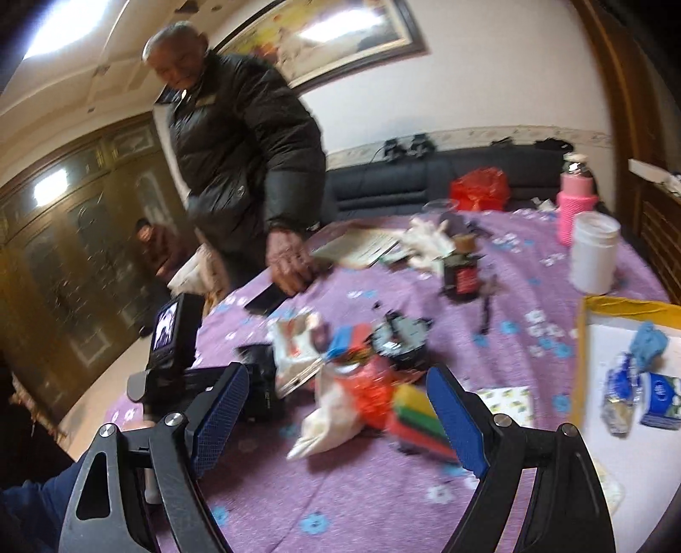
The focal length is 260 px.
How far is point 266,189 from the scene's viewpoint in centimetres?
55.3

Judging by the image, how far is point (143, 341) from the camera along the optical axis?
2.358 m

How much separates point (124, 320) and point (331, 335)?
3179mm

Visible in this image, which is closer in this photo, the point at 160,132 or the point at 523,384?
the point at 523,384

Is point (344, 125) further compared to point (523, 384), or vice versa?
point (344, 125)

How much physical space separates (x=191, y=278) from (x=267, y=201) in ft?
4.392

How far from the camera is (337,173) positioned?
1699mm

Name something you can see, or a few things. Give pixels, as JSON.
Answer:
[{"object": "pink bottle", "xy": [575, 204]}, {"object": "blue tissue pack", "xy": [662, 402]}, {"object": "yellow tray", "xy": [622, 306]}, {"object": "white jar", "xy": [594, 255]}, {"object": "blue glove", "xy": [647, 345]}]

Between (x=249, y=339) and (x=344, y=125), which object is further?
(x=344, y=125)

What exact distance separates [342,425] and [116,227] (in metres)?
3.344

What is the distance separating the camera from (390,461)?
198mm

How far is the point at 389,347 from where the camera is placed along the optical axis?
0.255m

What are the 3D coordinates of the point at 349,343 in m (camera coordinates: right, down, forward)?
(0.016, 0.057, 0.298)

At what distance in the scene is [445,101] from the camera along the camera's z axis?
118.9cm

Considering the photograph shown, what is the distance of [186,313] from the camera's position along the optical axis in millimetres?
225

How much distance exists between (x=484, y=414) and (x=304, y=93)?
2161 mm

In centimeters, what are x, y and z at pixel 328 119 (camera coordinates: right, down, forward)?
(-5.2, -128.2, 161.2)

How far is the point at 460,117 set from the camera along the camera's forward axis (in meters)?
1.210
